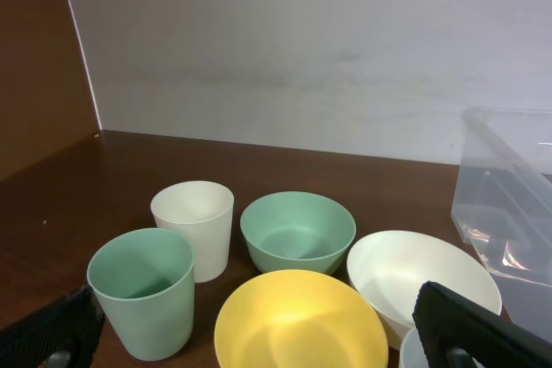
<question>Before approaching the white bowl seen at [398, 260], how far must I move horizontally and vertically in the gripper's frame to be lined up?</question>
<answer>right: 14.1 centimetres / down: 14.7 centimetres</answer>
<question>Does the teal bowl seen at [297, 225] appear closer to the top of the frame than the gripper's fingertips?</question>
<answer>yes</answer>
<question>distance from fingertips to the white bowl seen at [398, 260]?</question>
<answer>roughly 28.7 centimetres</answer>
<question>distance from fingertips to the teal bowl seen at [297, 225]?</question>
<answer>roughly 31.7 centimetres</answer>
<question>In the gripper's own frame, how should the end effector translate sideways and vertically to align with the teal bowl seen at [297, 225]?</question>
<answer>right: 4.4 centimetres / down: 15.2 centimetres</answer>
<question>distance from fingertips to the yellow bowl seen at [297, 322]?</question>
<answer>roughly 21.2 centimetres</answer>
